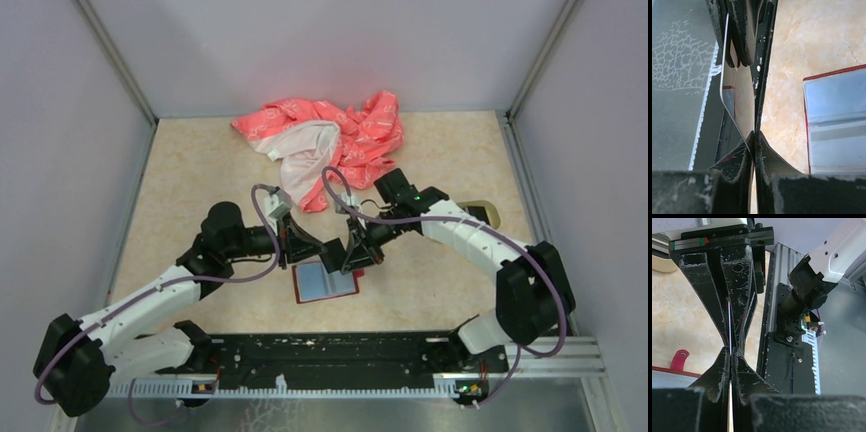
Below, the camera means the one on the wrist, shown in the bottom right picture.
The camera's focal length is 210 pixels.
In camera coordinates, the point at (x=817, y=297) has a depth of 43.4 cm.
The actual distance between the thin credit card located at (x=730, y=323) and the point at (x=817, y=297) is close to 28.3 cm.
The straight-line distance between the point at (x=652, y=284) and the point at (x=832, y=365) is 44.6 cm.
